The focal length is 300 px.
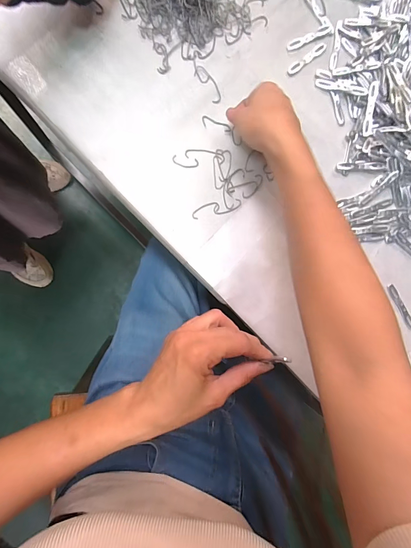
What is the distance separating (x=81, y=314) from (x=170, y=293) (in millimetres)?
774

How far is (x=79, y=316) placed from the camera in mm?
1128

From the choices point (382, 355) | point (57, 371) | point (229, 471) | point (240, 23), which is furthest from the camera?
point (57, 371)

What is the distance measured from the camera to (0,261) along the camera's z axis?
684 millimetres

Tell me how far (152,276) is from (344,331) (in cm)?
33.0

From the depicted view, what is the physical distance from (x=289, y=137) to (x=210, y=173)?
12.4 centimetres

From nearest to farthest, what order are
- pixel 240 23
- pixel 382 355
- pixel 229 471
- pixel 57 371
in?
pixel 382 355 < pixel 229 471 < pixel 240 23 < pixel 57 371

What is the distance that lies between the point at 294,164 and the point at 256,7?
27.9 cm

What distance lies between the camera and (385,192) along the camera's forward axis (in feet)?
1.341

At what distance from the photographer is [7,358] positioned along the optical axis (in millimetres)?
1048

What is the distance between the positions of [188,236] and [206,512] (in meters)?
0.302

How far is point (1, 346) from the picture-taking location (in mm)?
1042

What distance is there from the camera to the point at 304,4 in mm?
401

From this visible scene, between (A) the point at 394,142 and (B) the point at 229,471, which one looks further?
(A) the point at 394,142

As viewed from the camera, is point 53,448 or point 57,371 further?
point 57,371

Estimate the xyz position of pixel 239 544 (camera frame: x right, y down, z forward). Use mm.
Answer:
(23, 183, 204)

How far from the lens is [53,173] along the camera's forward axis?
3.484ft

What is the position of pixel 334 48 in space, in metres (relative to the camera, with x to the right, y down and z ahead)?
(0.173, -0.304, 0.406)

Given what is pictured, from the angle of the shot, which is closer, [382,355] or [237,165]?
[382,355]

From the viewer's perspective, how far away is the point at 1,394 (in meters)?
1.061

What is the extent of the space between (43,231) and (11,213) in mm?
164

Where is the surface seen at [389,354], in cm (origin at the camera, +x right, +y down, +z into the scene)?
(13.7, 6.0, 22.5)

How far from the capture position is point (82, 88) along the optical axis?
0.360m
